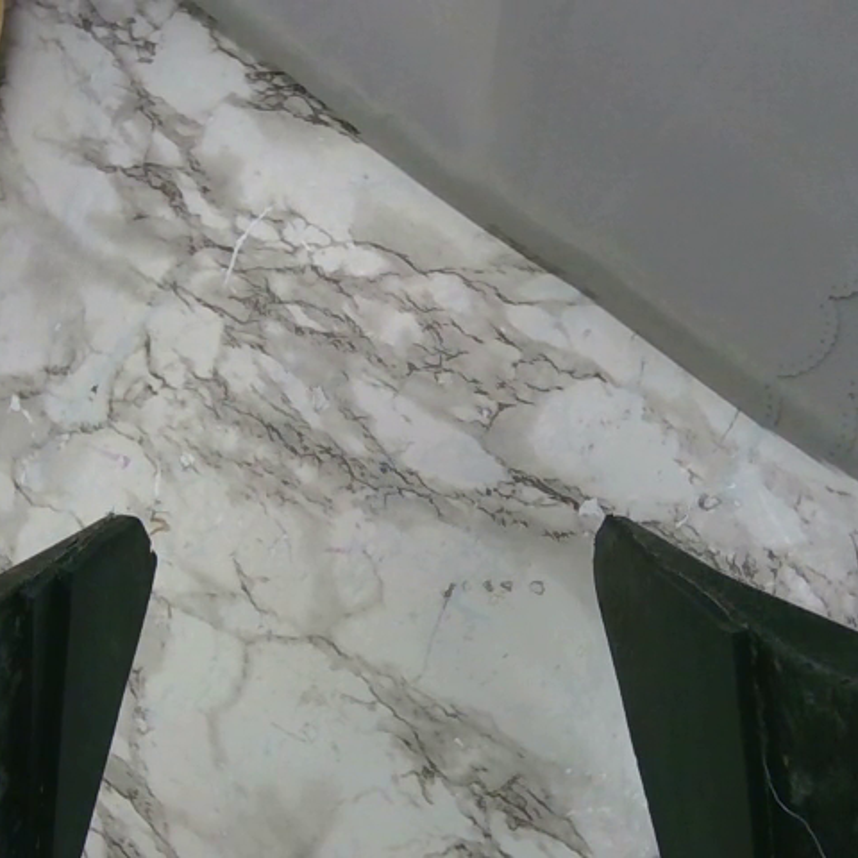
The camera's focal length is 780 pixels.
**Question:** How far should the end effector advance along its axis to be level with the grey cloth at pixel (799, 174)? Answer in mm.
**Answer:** Something like 173 mm.

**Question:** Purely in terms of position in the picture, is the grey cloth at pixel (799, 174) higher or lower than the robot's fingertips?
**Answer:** The grey cloth at pixel (799, 174) is higher in the picture.

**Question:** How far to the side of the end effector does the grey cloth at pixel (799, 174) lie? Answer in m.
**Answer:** 0.154 m right to line up with the grey cloth at pixel (799, 174).

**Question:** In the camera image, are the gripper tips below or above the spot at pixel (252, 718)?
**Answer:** In the camera image, the gripper tips are above the spot at pixel (252, 718).

